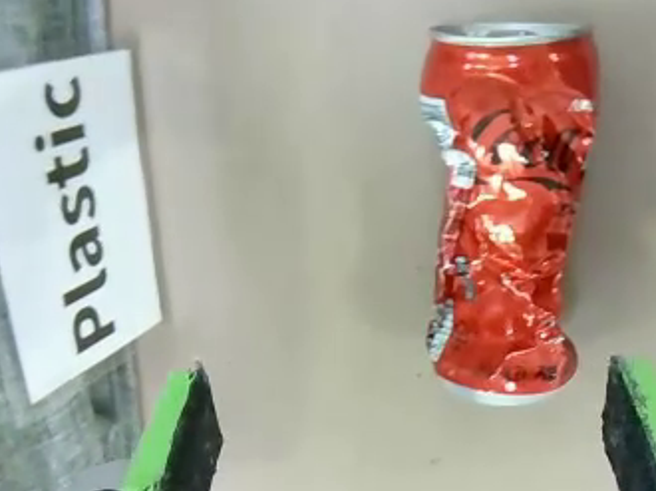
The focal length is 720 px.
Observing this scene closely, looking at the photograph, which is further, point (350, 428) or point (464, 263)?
point (350, 428)

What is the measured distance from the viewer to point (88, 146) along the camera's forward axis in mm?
242

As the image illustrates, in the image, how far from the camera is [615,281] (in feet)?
0.851

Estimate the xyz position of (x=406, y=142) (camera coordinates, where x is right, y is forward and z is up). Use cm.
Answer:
(2.8, 25.4, 3.7)

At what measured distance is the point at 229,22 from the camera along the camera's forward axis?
0.250m

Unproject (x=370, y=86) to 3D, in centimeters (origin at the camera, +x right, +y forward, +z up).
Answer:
(1.5, 24.9, 5.6)

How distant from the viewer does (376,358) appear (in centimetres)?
28.7

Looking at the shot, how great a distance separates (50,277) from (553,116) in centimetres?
16.8

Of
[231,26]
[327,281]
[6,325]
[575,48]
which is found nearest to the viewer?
[575,48]

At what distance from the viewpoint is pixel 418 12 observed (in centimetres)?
23.8

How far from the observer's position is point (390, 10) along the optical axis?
0.784ft

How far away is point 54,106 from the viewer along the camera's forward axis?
225 millimetres

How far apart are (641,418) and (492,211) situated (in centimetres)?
11.2

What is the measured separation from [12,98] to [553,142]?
0.165m

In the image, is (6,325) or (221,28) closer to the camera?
(6,325)

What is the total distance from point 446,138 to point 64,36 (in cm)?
13.6

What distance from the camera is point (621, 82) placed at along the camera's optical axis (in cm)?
23.3

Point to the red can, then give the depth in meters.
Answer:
(505, 215), 0.217 meters
